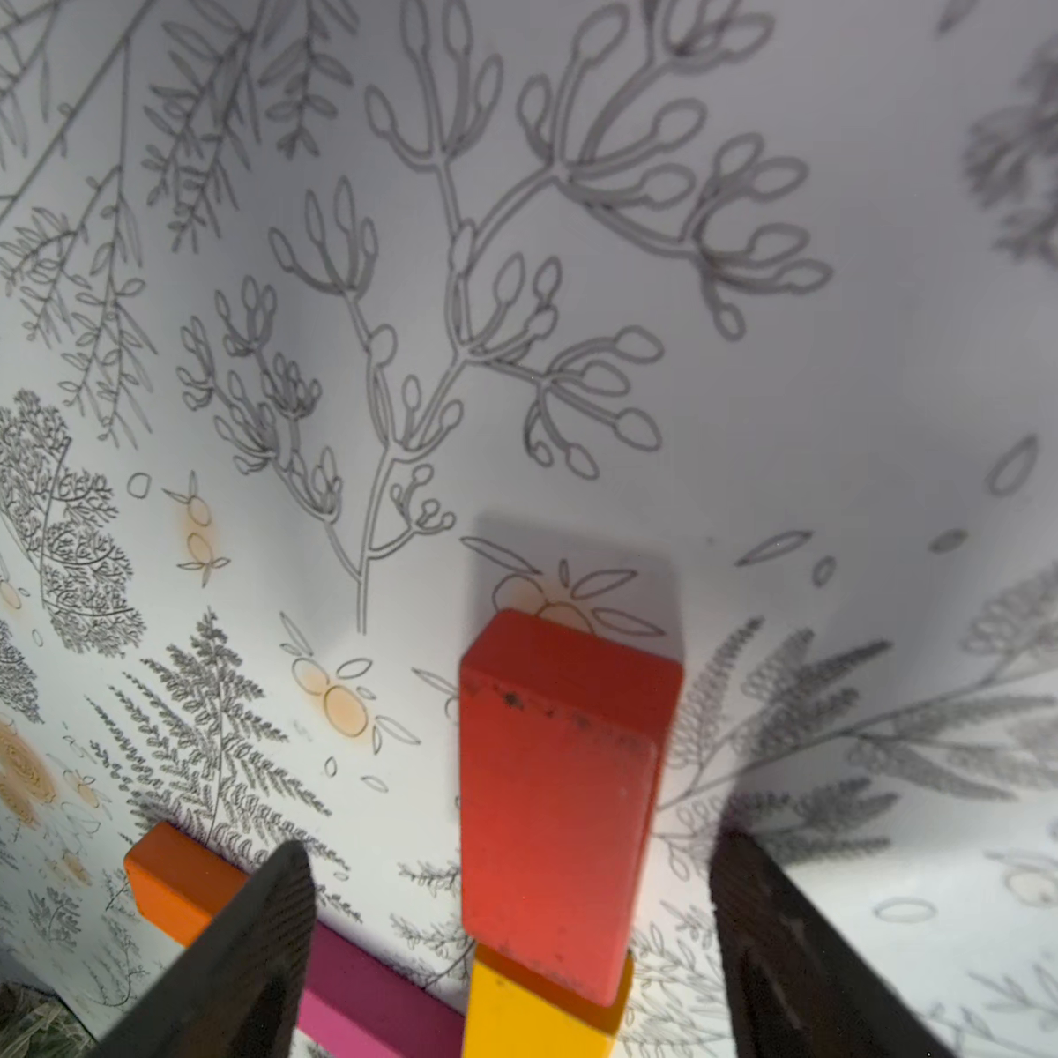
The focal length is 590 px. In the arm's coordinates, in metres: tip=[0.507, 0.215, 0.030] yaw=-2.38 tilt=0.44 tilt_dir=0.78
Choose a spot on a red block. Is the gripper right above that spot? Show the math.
Red block: pixel (562, 796)
Spot straight below the gripper: (513, 870)
Gap right in the picture ~ 0.007 m
Gap up in the picture ~ 0.019 m
Picture right, in the arm's axes = (cos(yaw), sin(yaw)) = (cos(-2.38), sin(-2.38)) = (-0.724, -0.690)
Picture up, in the arm's axes = (-sin(yaw), cos(yaw)) = (0.690, -0.724)
Move = gap right * picture right + gap up * picture up = 0.007 * (-0.724, -0.690) + 0.019 * (0.690, -0.724) = (0.008, -0.019) m
Goal = tip + move = (0.507, 0.215) + (0.008, -0.019) = (0.515, 0.196) m
Distance to move = sqrt(0.008**2 + (-0.019)**2) = 0.021 m
Lined up (within 0.02 m)? 0.021 >= 0.02, so no
